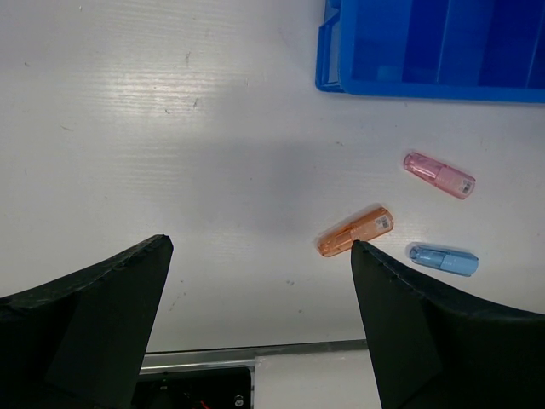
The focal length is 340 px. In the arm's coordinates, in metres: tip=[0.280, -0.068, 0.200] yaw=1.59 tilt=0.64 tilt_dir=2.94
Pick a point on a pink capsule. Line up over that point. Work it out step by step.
Pink capsule: pixel (438, 174)
Where the gripper would land: (236, 176)
Error right in the picture ≈ 0.210 m
Error up in the picture ≈ 0.001 m
Picture right, in the arm's axes = (cos(yaw), sin(yaw)) = (cos(1.59), sin(1.59)) = (-0.019, 1.000)
Picture up, in the arm's axes = (-sin(yaw), cos(yaw)) = (-1.000, -0.019)
Move = error right × picture right + error up × picture up = 0.210 × (-0.019, 1.000) + 0.001 × (-1.000, -0.019) = (-0.005, 0.210) m
Goal = tip + move = (0.280, -0.068) + (-0.005, 0.210) = (0.275, 0.142) m
Distance to move = √((-0.005)² + 0.210²) = 0.210 m
Already lined up (within 0.02 m)? 0.210 ≥ 0.02, so no
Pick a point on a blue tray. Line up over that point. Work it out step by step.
Blue tray: pixel (478, 50)
Where the gripper would land: (236, 176)
Error right in the picture ≈ 0.235 m
Error up in the picture ≈ 0.122 m
Picture right, in the arm's axes = (cos(yaw), sin(yaw)) = (cos(1.59), sin(1.59)) = (-0.019, 1.000)
Picture up, in the arm's axes = (-sin(yaw), cos(yaw)) = (-1.000, -0.019)
Move = error right × picture right + error up × picture up = 0.235 × (-0.019, 1.000) + 0.122 × (-1.000, -0.019) = (-0.126, 0.233) m
Goal = tip + move = (0.280, -0.068) + (-0.126, 0.233) = (0.154, 0.165) m
Distance to move = √((-0.126)² + 0.233²) = 0.265 m
Already lined up (within 0.02 m)? 0.265 ≥ 0.02, so no
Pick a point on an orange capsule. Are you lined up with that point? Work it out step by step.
Orange capsule: pixel (375, 223)
Where the gripper would land: (236, 176)
Error right in the picture ≈ 0.145 m
Error up in the picture ≈ -0.051 m
Picture right, in the arm's axes = (cos(yaw), sin(yaw)) = (cos(1.59), sin(1.59)) = (-0.019, 1.000)
Picture up, in the arm's axes = (-sin(yaw), cos(yaw)) = (-1.000, -0.019)
Move = error right × picture right + error up × picture up = 0.145 × (-0.019, 1.000) + (-0.051) × (-1.000, -0.019) = (0.048, 0.146) m
Goal = tip + move = (0.280, -0.068) + (0.048, 0.146) = (0.328, 0.078) m
Distance to move = √(0.048² + 0.146²) = 0.154 m
Lined up (within 0.02 m)? 0.154 ≥ 0.02, so no
